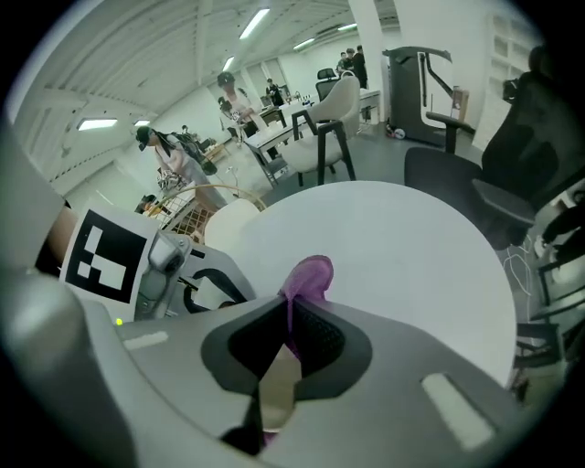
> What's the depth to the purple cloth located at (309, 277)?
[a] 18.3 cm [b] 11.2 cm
b
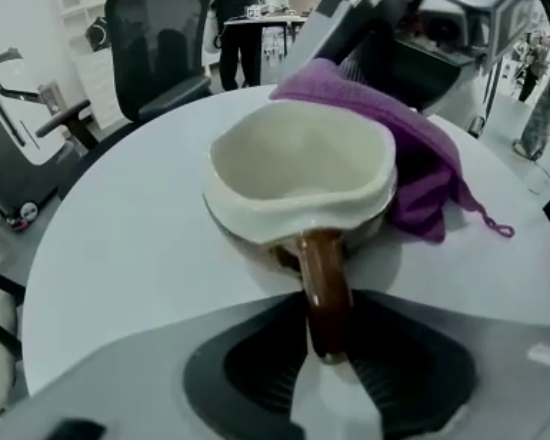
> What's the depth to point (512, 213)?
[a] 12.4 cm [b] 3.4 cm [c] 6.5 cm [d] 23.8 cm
a
